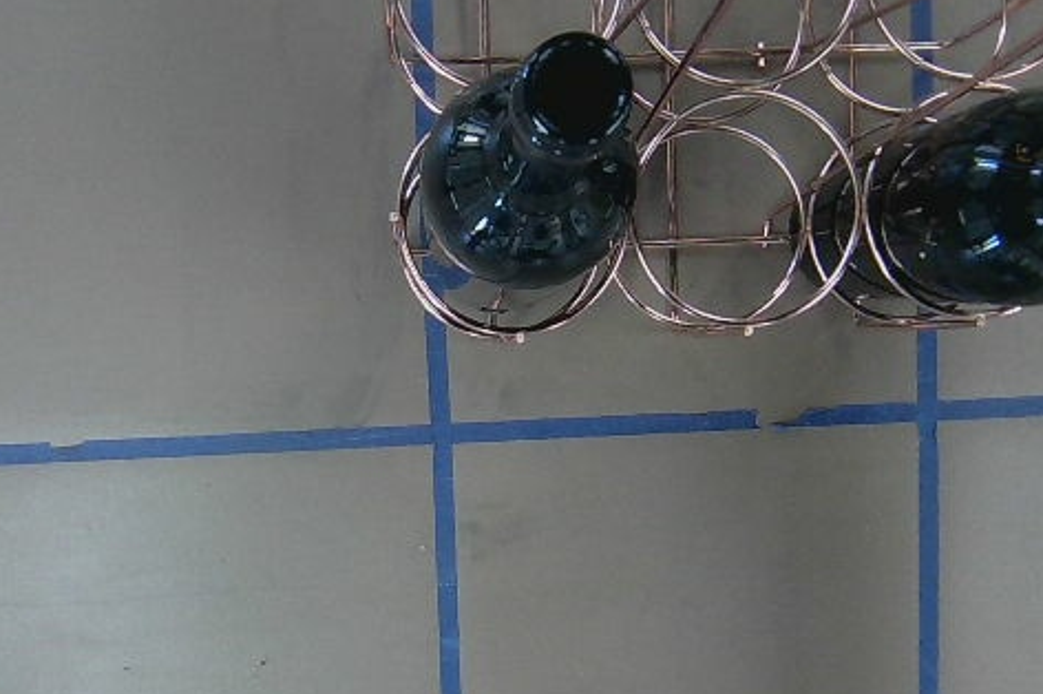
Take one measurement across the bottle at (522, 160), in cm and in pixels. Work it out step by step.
Real span ≈ 6.8 cm
Edge pixels: (423, 160), (635, 160)
Span in the image = 635 - 423 = 212 px
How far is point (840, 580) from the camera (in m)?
0.51
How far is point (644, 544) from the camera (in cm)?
50.3
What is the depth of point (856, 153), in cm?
48.8
